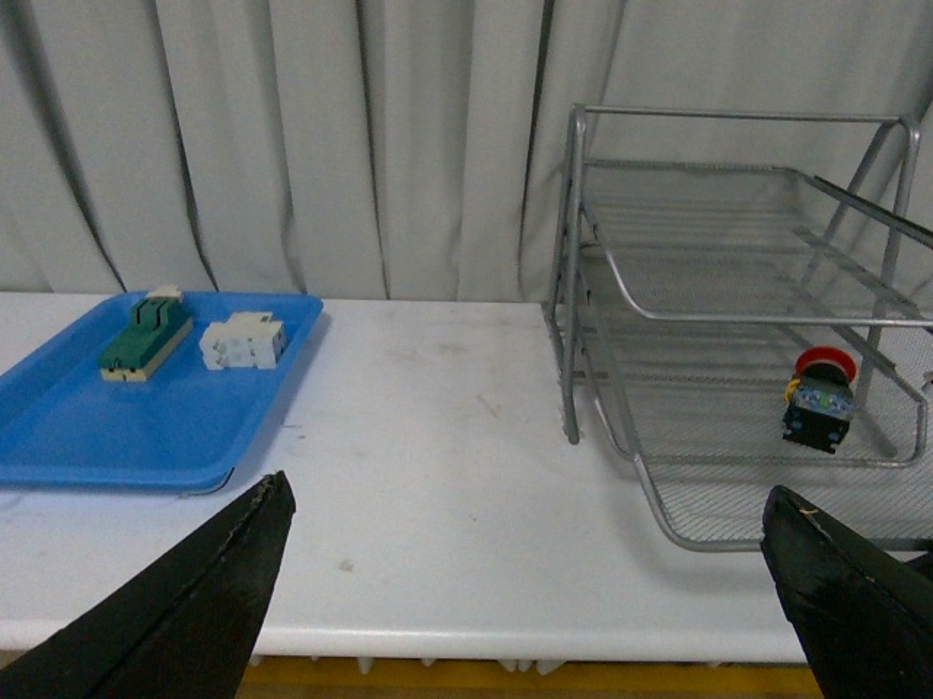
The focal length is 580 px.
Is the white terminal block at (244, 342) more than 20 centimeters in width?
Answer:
Nope
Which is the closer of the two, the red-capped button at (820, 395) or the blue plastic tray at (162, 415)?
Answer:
The red-capped button
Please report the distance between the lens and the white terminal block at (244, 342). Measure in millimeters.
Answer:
606 millimeters
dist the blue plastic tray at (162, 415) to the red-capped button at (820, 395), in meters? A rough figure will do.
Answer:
0.54 meters
